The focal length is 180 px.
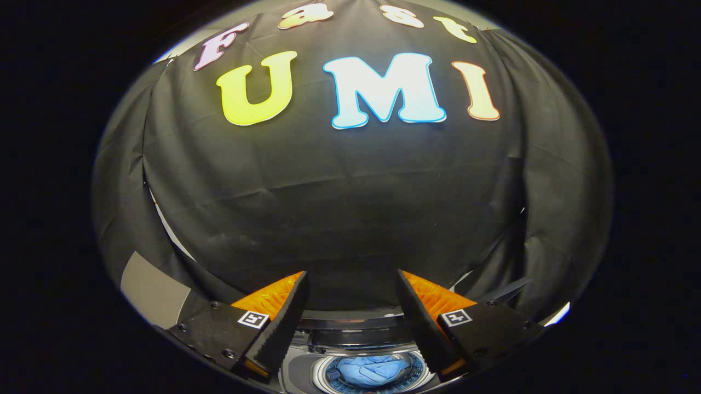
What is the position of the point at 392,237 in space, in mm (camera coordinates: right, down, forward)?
(139, 166, 644)

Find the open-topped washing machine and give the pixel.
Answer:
(350, 334)

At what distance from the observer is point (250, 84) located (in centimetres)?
39.0

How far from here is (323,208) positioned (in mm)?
594

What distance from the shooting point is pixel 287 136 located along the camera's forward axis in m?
0.496

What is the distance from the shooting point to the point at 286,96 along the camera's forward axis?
435 mm

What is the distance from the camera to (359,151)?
1.692 ft

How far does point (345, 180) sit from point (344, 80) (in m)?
0.373

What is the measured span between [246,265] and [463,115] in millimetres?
1123

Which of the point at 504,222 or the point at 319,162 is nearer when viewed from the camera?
the point at 319,162

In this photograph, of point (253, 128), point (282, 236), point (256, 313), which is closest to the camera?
point (256, 313)

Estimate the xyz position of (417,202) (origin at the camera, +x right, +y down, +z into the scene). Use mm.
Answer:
(214, 13, 584)

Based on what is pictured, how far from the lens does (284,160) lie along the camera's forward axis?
0.527 m

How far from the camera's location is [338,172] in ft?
1.790

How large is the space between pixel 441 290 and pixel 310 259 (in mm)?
671

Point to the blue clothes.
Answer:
(369, 369)

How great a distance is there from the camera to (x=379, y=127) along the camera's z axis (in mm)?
482

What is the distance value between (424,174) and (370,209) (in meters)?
0.223

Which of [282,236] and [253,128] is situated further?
[282,236]
